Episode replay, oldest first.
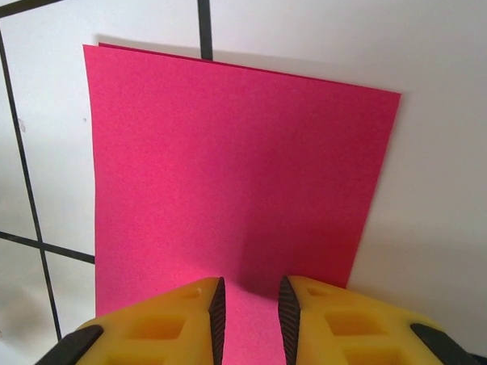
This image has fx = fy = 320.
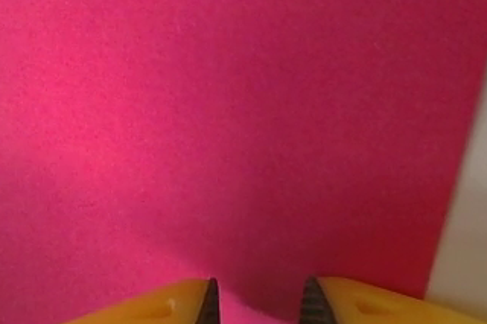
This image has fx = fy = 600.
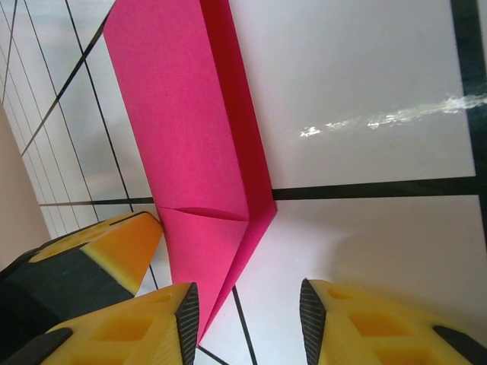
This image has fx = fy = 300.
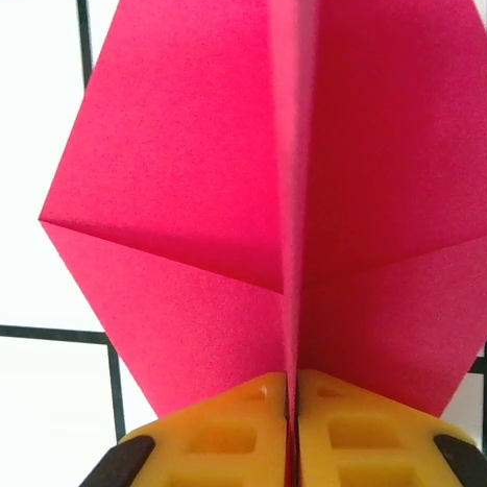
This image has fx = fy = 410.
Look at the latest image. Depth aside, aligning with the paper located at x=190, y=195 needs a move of 2.0 cm left and 4.4 cm up.
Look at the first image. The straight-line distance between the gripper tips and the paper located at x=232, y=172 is 3.6 cm.
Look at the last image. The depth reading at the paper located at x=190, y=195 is 8.1 cm.
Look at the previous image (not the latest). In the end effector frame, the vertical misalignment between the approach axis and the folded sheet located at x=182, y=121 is 4.2 cm up.
